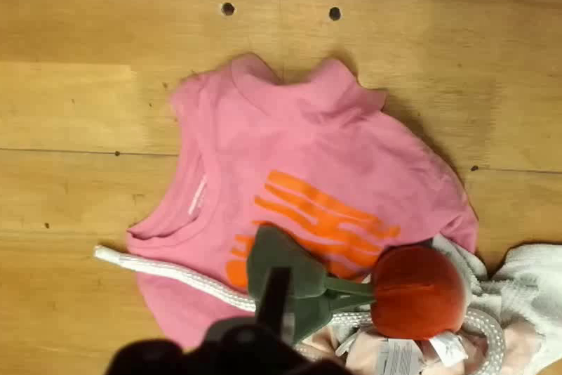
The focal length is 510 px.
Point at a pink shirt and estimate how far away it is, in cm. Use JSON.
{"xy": [304, 137], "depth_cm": 39.7}
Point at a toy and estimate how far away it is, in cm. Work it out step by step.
Location: (419, 292)
Endpoints: (418, 244), (419, 341)
Size in pixels = sqrt((419 - 418)^2 + (341 - 244)^2) = 97 px
Physical size: about 7.4 cm
Depth = focal length * physical size / size in pixels = 510 * 7.4 / 97 = 38.9 cm
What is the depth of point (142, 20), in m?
0.395
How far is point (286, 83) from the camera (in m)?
0.406
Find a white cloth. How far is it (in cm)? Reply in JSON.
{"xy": [537, 291], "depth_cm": 44.3}
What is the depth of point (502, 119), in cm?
40.3
